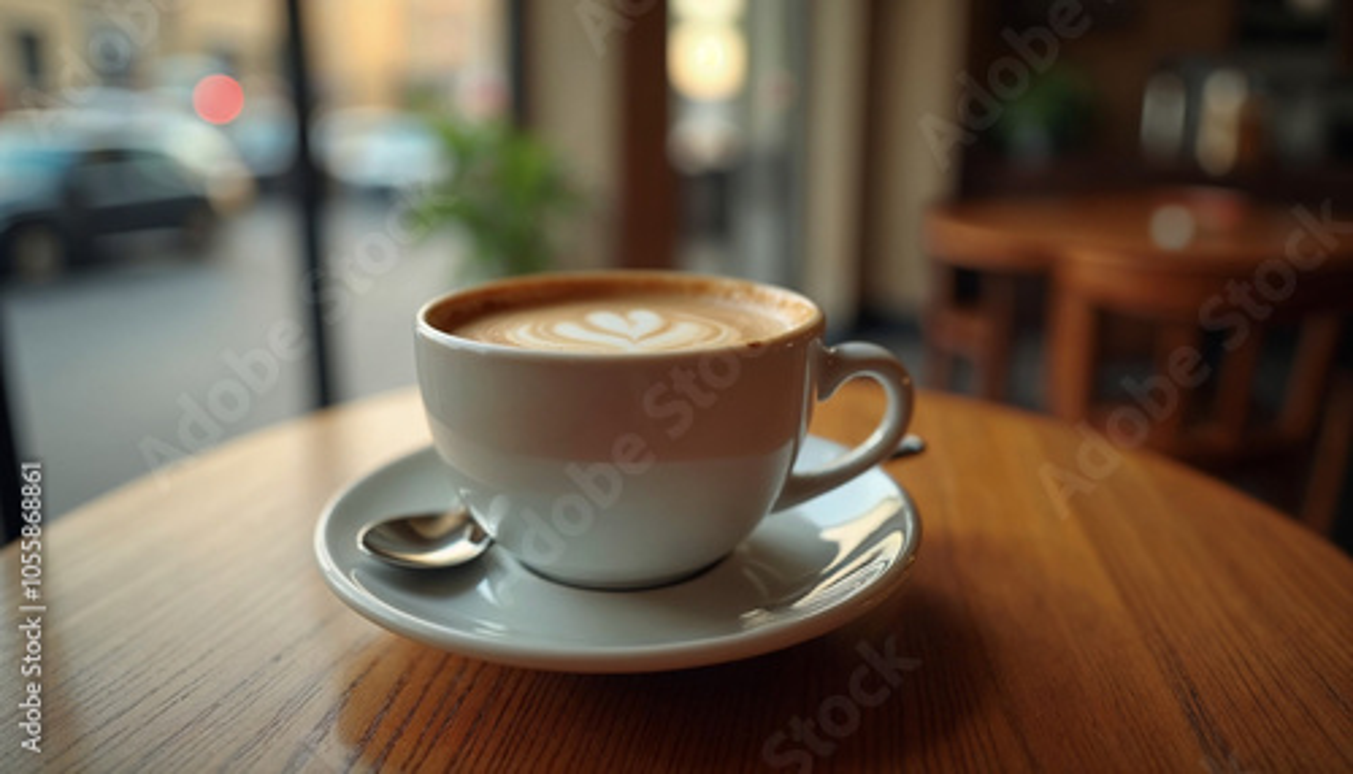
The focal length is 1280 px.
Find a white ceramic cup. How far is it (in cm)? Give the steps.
Position in the image: (639, 434)
Edges: (434, 439), (905, 423)
Size in the image = √((905 - 434)² + (439 - 423)²) = 471 px
Physical size ≈ 11.4 cm
Distance from the camera = focal length × physical size / size in the image = 1280 × 11.4 / 471 = 31.0 cm
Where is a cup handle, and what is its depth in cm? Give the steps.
Position in the image: (878, 439)
Edges: (796, 504), (886, 350)
Size in the image = √((886 - 796)² + (504 - 350)²) = 178 px
Physical size ≈ 4.8 cm
Distance from the camera = focal length × physical size / size in the image = 1280 × 4.8 / 178 = 34.5 cm
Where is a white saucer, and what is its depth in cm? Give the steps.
Position in the image: (629, 623)
Edges: (331, 585), (910, 564)
Size in the image = √((910 - 331)² + (585 - 564)²) = 579 px
Physical size ≈ 14.4 cm
Distance from the camera = focal length × physical size / size in the image = 1280 × 14.4 / 579 = 31.8 cm
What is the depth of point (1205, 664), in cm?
31.0
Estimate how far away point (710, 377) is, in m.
0.302
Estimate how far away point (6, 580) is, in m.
0.342
